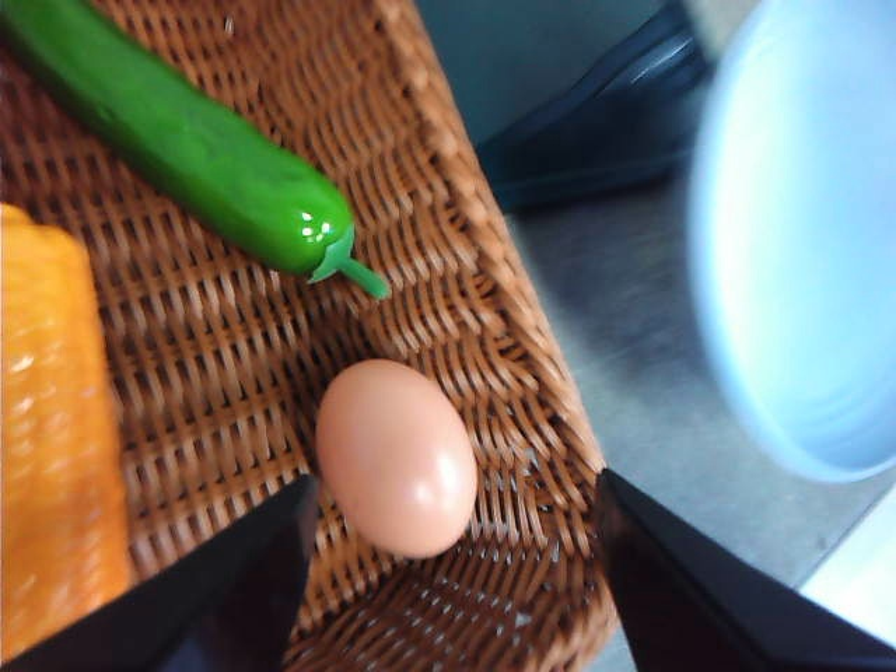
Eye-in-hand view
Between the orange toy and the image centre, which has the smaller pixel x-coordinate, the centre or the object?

the object

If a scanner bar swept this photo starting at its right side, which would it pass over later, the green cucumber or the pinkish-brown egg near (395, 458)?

the green cucumber

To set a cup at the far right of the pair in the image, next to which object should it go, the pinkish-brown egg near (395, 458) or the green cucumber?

the pinkish-brown egg

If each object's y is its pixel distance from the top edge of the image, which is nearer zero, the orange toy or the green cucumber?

the green cucumber

